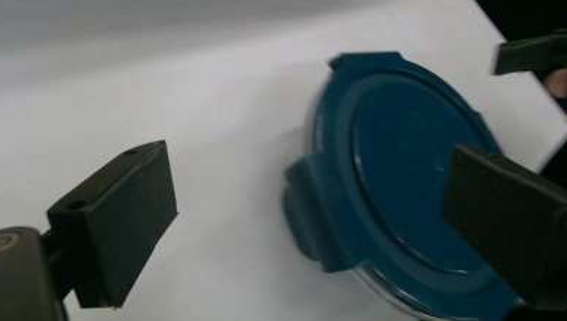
Query: Where along the depth axis is point 271,34, counting from the camera? (Unit: cm) Answer in JSON.
Result: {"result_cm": 25.3}
Query: Who is nearer to the camera, point 498,221 or the lid seen at 400,180? Answer in JSON.
Result: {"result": "point 498,221"}
Query: Which one is more distant from the lens: point 485,188 or point 212,247? Answer in JSON.
Result: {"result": "point 212,247"}
Query: Assess if point 354,256 is at a larger distance from the camera than point 479,272. Answer in JSON.
Result: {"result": false}
Query: Point 524,89 — depth? (Unit: cm) Answer in JSON.
Result: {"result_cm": 43.8}
Query: What's the spatial distance between point 354,256 and the lid seen at 400,180? (Unit: cm) Answer in JSON.
Result: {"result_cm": 4.9}
